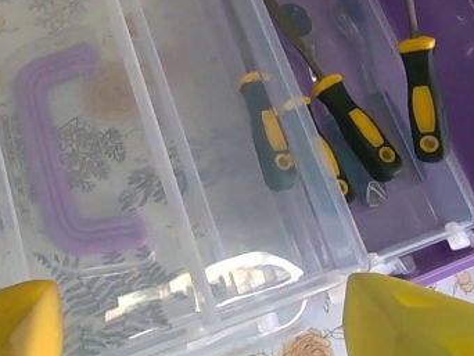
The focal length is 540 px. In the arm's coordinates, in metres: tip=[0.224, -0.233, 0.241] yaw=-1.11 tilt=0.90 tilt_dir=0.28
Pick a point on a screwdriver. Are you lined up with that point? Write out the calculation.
Screwdriver: at (416, 50)
Spot straight below the gripper: (112, 337)
Offset right in the image ≈ 0.127 m
Offset up in the image ≈ 0.120 m
Image right, in the arm's axes = (cos(yaw), sin(yaw)) = (cos(-1.11), sin(-1.11)) = (0.445, -0.896)
Image up, in the arm's axes = (-sin(yaw), cos(yaw)) = (0.896, 0.445)
Move = offset right × image right + offset up × image up = 0.127 × (0.445, -0.896) + 0.120 × (0.896, 0.445) = (0.164, -0.060) m
New position = tip + move = (0.224, -0.233) + (0.164, -0.060) = (0.388, -0.293) m
Length of the move = √(0.164² + (-0.060)²) = 0.175 m
Lined up (within 0.02 m)? 0.175 ≥ 0.02, so no
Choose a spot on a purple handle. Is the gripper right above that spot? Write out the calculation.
Purple handle: at (81, 236)
Spot straight below the gripper: (112, 337)
Offset right in the image ≈ -0.021 m
Offset up in the image ≈ 0.054 m
Image right, in the arm's axes = (cos(yaw), sin(yaw)) = (cos(-1.11), sin(-1.11)) = (0.445, -0.896)
Image up, in the arm's axes = (-sin(yaw), cos(yaw)) = (0.896, 0.445)
Move = offset right × image right + offset up × image up = -0.021 × (0.445, -0.896) + 0.054 × (0.896, 0.445) = (0.039, 0.043) m
New position = tip + move = (0.224, -0.233) + (0.039, 0.043) = (0.263, -0.190) m
Length of the move = √(0.039² + 0.043²) = 0.058 m
Lined up (within 0.02 m)? 0.058 ≥ 0.02, so no
